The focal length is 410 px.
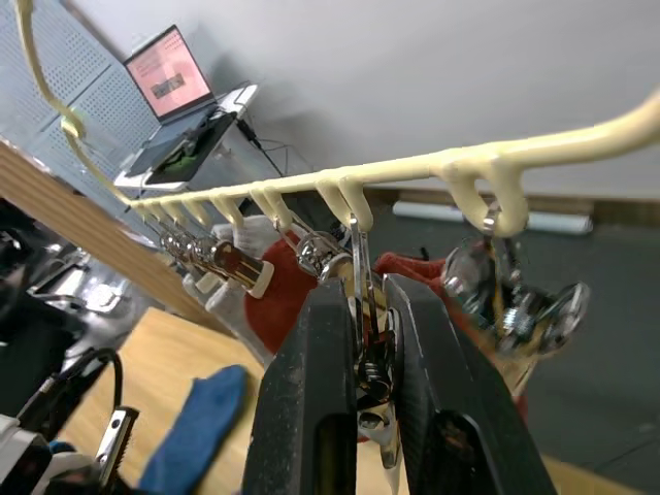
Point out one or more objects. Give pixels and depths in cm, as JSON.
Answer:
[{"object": "open laptop", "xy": [173, 87], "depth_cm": 130.5}]

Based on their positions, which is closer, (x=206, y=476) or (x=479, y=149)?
(x=479, y=149)

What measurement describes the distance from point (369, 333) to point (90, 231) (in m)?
0.499

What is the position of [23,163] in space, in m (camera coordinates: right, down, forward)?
(-0.340, -0.092, 0.439)

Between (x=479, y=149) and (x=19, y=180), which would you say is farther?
(x=19, y=180)

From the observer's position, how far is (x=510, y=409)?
0.206ft

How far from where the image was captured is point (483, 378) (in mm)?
65

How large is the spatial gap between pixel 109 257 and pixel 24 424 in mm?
339

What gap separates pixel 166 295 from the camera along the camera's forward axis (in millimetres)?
567

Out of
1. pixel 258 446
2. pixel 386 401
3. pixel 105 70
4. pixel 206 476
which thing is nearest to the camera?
pixel 258 446

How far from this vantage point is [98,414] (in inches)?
22.05

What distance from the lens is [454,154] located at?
0.080 metres

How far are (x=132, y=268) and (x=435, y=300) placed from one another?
53.1cm

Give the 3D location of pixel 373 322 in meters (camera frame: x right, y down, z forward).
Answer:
(0.010, 0.017, 0.091)

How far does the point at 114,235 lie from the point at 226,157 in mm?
758

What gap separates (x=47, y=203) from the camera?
1.470ft

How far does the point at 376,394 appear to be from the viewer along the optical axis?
0.270ft

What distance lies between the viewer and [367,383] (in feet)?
0.269
